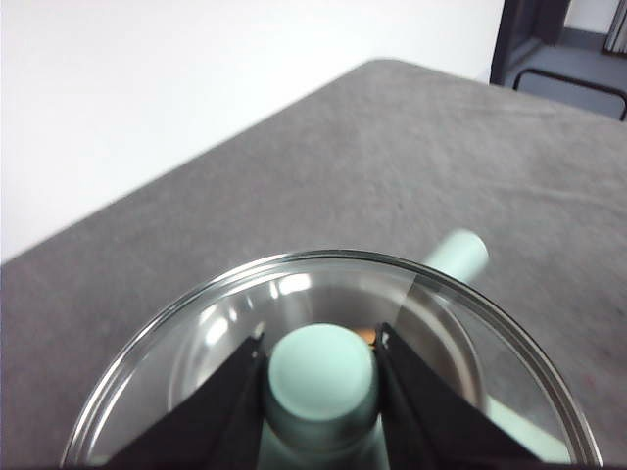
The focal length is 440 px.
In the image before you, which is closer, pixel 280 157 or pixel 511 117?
pixel 280 157

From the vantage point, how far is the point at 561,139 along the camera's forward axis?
0.639 m

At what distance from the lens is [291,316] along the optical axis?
0.189 metres

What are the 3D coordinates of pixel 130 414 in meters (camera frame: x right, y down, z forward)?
(-0.065, 0.061, 0.153)

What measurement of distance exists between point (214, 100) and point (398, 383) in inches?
23.30

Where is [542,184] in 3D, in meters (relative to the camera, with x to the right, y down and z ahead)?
(0.280, -0.064, 0.565)

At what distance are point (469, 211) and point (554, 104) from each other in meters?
0.321

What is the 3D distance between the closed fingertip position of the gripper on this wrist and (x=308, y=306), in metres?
0.069

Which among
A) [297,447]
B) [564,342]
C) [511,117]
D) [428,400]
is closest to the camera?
[428,400]

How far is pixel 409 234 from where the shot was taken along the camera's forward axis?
0.505 m

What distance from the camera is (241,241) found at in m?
0.502

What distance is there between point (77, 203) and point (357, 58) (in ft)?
1.794

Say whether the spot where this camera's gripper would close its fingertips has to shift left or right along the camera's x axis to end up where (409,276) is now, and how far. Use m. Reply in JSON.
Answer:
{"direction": "right", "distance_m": 0.037}

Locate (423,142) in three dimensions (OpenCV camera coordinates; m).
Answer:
(0.149, -0.135, 0.645)

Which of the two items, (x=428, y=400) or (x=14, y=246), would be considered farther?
(x=14, y=246)

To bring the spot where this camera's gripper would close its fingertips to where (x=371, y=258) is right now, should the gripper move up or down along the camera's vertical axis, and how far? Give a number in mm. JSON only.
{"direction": "up", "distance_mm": 19}

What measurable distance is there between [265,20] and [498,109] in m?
0.381

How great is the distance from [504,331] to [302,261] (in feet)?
0.281

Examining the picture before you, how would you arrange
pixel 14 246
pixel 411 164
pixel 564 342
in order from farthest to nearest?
pixel 411 164, pixel 14 246, pixel 564 342

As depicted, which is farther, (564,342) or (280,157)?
(280,157)

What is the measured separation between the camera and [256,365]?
4.03 inches

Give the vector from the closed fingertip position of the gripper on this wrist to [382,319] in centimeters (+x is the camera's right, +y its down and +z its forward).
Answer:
(2.5, 0.6, 6.3)

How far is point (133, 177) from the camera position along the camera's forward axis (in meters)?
0.570

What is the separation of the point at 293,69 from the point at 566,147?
1.383ft

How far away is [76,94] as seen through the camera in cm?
47.5

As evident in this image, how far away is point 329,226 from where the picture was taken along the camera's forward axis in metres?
0.518

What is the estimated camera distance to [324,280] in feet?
0.641
